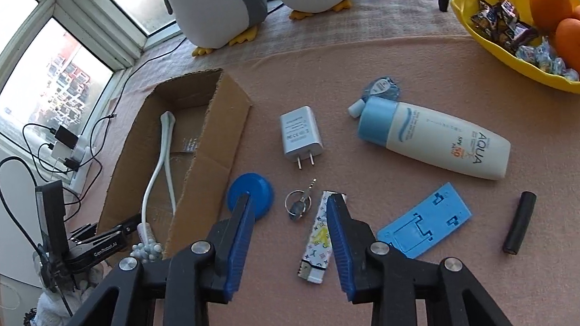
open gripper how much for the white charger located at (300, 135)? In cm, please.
I'd put it at 3.6 centimeters.
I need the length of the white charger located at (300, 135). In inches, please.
2.0 inches, roughly.
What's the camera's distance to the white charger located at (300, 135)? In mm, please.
Its depth is about 238 millimeters.
